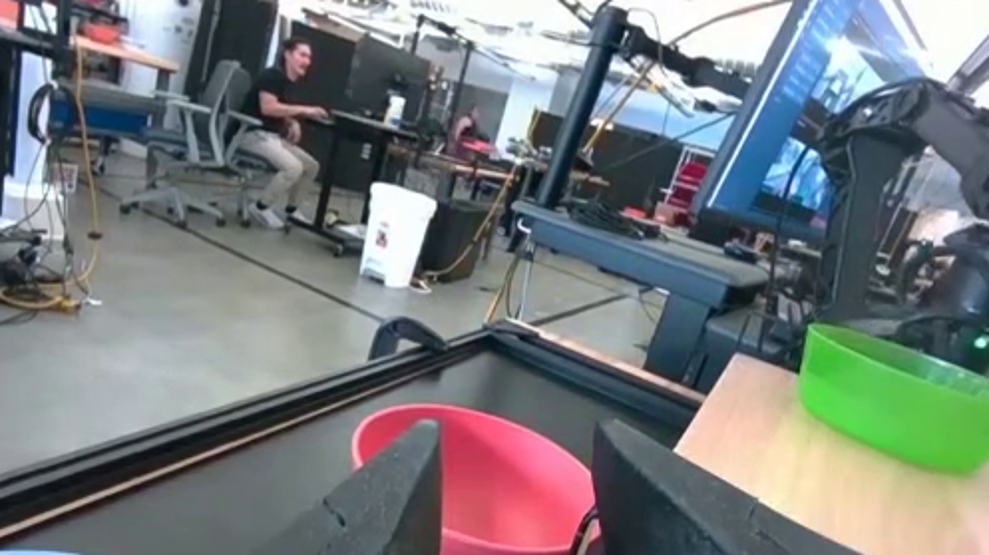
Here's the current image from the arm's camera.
**Please say whether the green bowl near (908, 404) lies to the right of the robot's hand. Write 1 for yes and 0 for no.**
1

**What's the approach distance from the fingertips to the green bowl near (908, 404) in cm?**
around 21.8 cm

**How far ahead of the fingertips, along the gripper's axis, is the red bowl near (516, 480) in cm?**
around 27.2 cm

